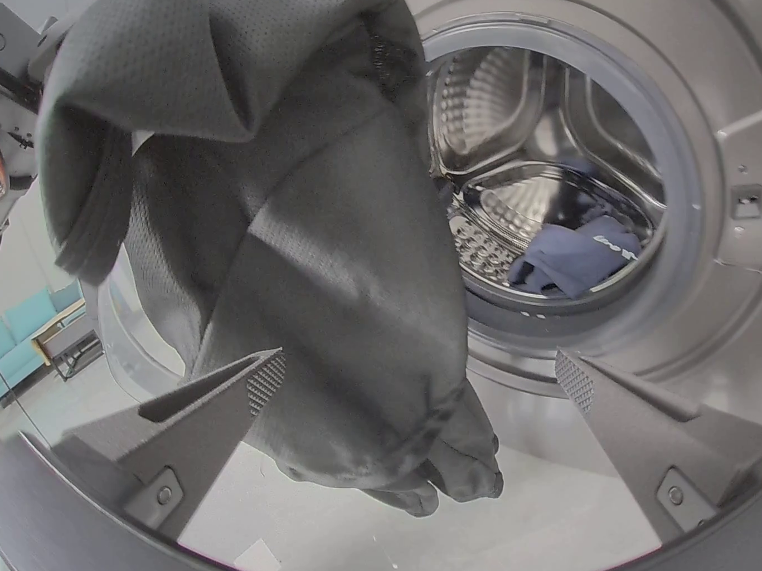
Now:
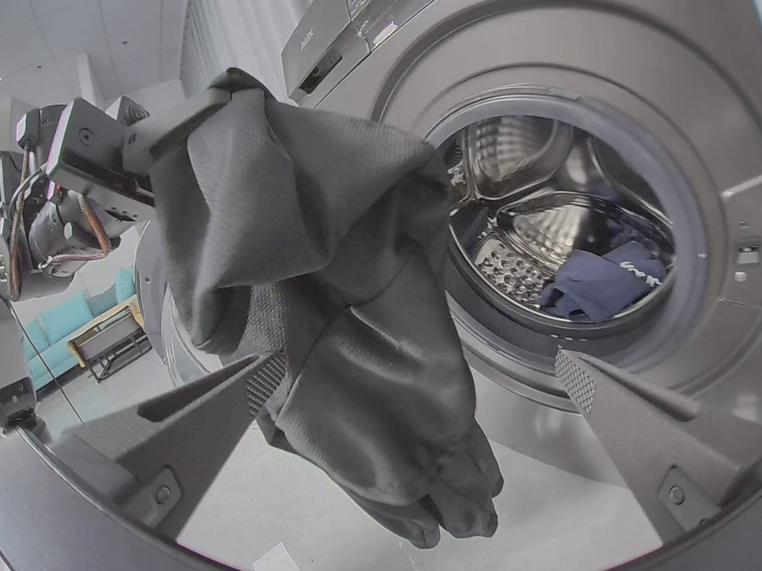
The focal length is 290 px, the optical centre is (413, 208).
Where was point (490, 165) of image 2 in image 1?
[456, 139]
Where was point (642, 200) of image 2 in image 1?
[616, 172]
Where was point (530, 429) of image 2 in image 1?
[502, 415]
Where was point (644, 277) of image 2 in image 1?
[619, 251]
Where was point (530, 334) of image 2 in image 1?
[500, 312]
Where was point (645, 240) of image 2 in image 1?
[618, 215]
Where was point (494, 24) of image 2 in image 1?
out of view
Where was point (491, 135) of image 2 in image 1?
[458, 97]
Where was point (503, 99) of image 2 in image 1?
[465, 30]
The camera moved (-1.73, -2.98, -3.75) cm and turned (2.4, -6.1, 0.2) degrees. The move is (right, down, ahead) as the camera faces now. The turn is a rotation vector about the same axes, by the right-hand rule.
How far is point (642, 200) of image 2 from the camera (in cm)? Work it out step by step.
In image 1: (616, 172)
Lens distortion: too large to triangulate
Depth ≈ 40.9 cm
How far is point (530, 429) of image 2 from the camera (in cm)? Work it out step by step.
In image 1: (502, 415)
Lens distortion: too large to triangulate
Depth ≈ 38.1 cm
